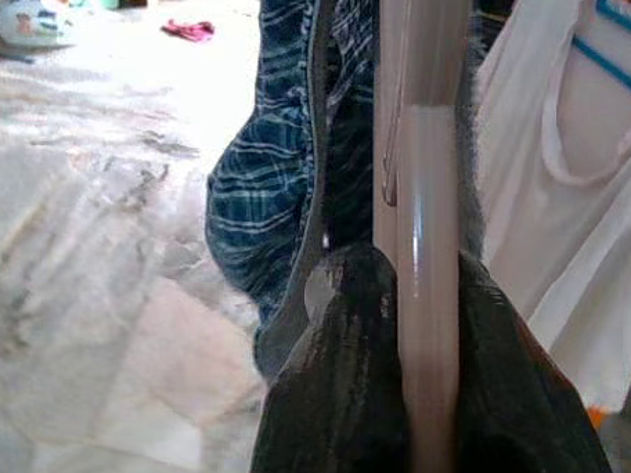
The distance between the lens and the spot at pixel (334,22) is 0.140 m.
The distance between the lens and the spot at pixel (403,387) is 0.063 m.
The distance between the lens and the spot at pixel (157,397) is 0.953 m.
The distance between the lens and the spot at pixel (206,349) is 1.048 m.
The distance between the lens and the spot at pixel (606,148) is 0.569 m.
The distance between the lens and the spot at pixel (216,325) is 1.094 m.
